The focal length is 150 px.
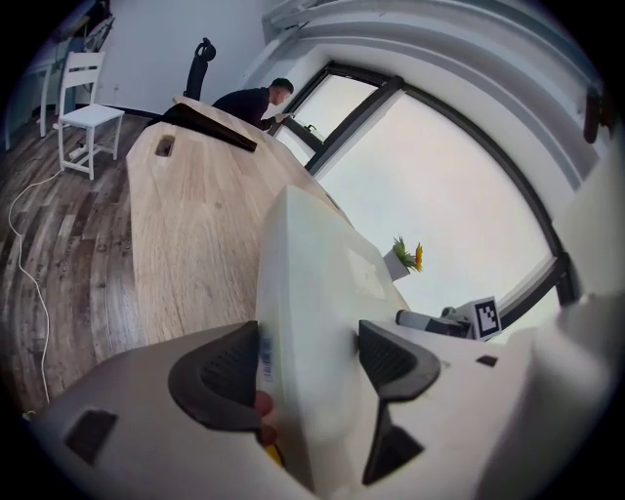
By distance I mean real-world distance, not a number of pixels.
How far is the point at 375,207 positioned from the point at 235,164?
2.988 feet

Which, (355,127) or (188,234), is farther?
(355,127)

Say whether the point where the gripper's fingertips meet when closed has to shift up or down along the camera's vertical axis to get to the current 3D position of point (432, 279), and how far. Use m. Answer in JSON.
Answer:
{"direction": "down", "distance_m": 0.136}

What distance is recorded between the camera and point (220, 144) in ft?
1.064

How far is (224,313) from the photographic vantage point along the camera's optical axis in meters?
0.126

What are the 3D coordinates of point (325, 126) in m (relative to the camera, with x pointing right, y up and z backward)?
(0.140, 1.137, -1.129)

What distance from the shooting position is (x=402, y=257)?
1.401 ft

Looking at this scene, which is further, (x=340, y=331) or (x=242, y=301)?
(x=242, y=301)

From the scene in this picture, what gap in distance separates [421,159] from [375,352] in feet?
3.805

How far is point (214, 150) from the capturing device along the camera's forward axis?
11.22 inches

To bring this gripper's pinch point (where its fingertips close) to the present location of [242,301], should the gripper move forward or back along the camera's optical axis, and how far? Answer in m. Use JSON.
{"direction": "forward", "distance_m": 0.038}

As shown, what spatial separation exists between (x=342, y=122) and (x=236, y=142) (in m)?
0.980

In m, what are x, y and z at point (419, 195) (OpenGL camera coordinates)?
(0.687, 0.339, -0.780)

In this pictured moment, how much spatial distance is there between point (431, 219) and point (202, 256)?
3.510ft

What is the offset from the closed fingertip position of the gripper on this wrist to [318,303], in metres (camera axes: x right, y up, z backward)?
(-0.003, 0.020, 0.021)

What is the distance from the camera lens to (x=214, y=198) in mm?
205

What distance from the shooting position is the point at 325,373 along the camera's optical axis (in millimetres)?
68

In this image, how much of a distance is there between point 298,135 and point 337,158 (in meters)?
0.549

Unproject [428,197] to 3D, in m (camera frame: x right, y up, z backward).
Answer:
(0.731, 0.322, -0.749)

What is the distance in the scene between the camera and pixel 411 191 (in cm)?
80.7

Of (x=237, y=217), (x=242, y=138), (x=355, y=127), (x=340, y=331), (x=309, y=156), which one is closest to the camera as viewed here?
(x=340, y=331)

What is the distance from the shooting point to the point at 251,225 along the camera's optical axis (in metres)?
0.229

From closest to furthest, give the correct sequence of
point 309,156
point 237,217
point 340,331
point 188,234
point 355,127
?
1. point 340,331
2. point 188,234
3. point 237,217
4. point 355,127
5. point 309,156

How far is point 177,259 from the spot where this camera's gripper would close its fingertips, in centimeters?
15.3

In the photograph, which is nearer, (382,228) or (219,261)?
(219,261)

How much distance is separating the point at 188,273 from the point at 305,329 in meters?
0.131

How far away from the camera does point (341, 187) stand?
1.103m
